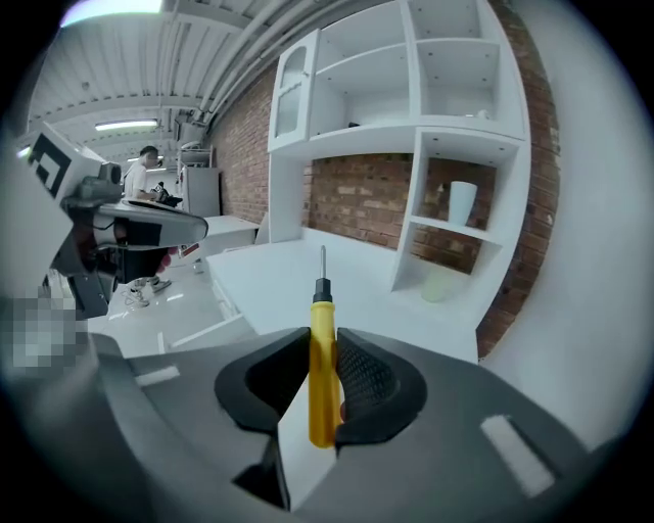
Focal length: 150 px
Measured from the camera, the farther of pixel (386, 296) and the screwdriver @ (321, 336) is pixel (386, 296).
Measured from the camera, the farther of pixel (275, 254) and pixel (429, 281) is pixel (275, 254).
Measured from the camera, the farther of pixel (338, 238) and pixel (232, 241) is pixel (232, 241).
Measured from the camera, the farther of pixel (339, 341) and pixel (236, 162) is pixel (236, 162).
Going straight from pixel (339, 341) to pixel (429, 281) covers 46.3 cm.
